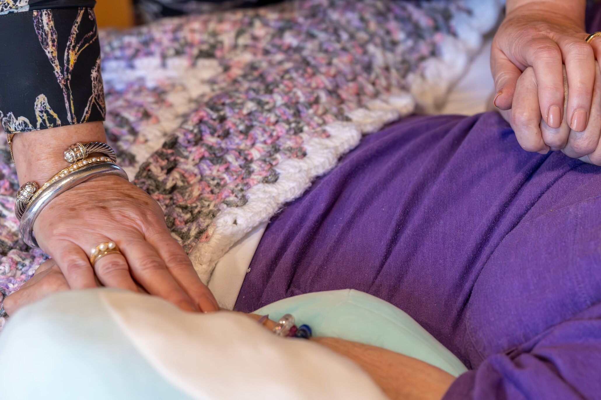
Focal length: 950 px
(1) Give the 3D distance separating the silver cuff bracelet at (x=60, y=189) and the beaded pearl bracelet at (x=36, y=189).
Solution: 0.02 meters
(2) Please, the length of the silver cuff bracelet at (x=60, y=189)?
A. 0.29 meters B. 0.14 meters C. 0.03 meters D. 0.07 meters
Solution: D.
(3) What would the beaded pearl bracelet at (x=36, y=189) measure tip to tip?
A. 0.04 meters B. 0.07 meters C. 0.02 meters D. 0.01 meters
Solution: B.
